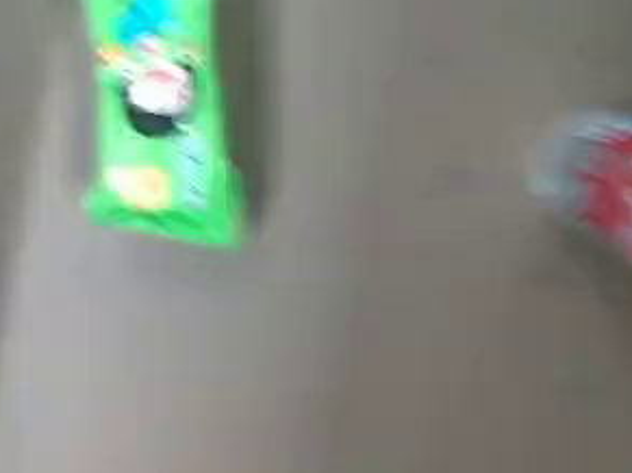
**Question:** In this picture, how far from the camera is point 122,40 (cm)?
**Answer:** Roughly 31.1 cm.

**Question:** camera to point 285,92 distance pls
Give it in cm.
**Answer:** Roughly 35.3 cm.

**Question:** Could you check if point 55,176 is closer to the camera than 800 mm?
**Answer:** Yes.

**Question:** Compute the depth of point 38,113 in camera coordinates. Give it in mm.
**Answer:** Roughly 348 mm.

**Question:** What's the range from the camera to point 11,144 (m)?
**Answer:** Roughly 0.349 m.

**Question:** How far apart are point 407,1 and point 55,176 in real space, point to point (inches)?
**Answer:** Roughly 6.4 in.

